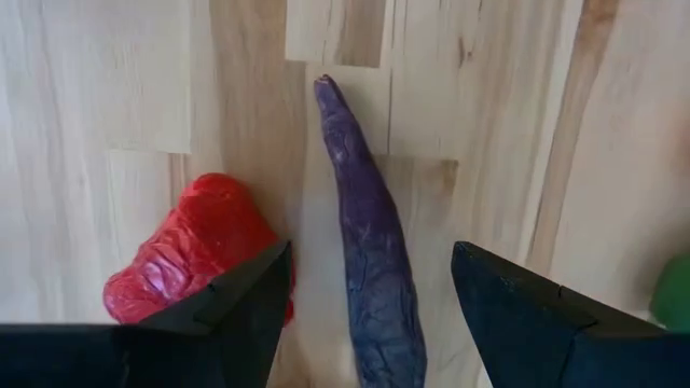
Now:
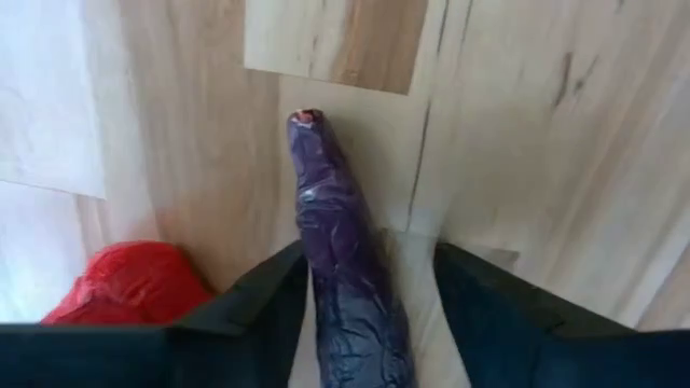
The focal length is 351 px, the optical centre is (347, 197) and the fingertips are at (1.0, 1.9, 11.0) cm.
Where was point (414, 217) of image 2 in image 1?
[391, 146]
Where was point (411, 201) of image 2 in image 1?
[388, 135]
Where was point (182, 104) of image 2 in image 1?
[247, 86]
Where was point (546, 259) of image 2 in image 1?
[475, 163]
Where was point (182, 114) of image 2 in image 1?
[247, 93]
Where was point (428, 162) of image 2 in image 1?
[395, 108]
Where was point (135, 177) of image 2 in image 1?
[212, 137]
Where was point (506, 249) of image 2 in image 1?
[449, 159]
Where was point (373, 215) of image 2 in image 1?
[368, 144]
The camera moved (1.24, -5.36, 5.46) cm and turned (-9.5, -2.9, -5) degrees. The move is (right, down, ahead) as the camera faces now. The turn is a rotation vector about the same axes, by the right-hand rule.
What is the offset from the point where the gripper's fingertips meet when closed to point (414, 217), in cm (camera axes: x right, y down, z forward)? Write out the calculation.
Same point in image 1: (391, 146)
Lens distortion: small
Without the rotation = (391, 146) rotated by (9.5, 2.9, 5) degrees = (418, 89)
Parallax in y = 89 - 217 = -128 px
Pixels from centre = 89 - 197 = -108 px
Depth = (focal length · move down - pixels from centre · move ahead) / parallax = (351 · (-5.36) - (-108) · 5.46) / (-128) = (-1881.36 - (-589.68)) / (-128) = -1291.68 / (-128) = 10.1 cm
Right of the camera = (x - centre x) · depth / focal length = (414 - 347) · 10.1 / 351 = 1.9 cm
Down from the camera = (y - centre y) · depth / focal length = (217 - 197) · 10.1 / 351 = 0.6 cm
From the fingertips = (right, down, depth) - fingertips = (1.9, 0.6, 10.1) - (1.0, 1.9, 11.0) = (0.9, -1.3, -0.9) cm
Between the fingers? maybe
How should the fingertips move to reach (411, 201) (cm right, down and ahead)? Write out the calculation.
Same point in image 1: (388, 135)
Lens distortion: small
Without the rotation = (388, 135) rotated by (9.5, 2.9, 5) degrees = (417, 77)
Parallax in y = 77 - 201 = -124 px
Pixels from centre = 77 - 197 = -120 px
Depth = (focal length · move down - pixels from centre · move ahead) / parallax = (351 · (-5.36) - (-120) · 5.46) / (-124) = (-1881.36 - (-655.2)) / (-124) = -1226.16 / (-124) = 9.9 cm
Right of the camera = (x - centre x) · depth / focal length = (411 - 347) · 9.9 / 351 = 1.8 cm
Down from the camera = (y - centre y) · depth / focal length = (201 - 197) · 9.9 / 351 = 0.1 cm
From the fingertips = (right, down, depth) - fingertips = (1.8, 0.1, 9.9) - (1.0, 1.9, 11.0) = (0.8, -1.8, -1.1) cm
Between the fingers? no
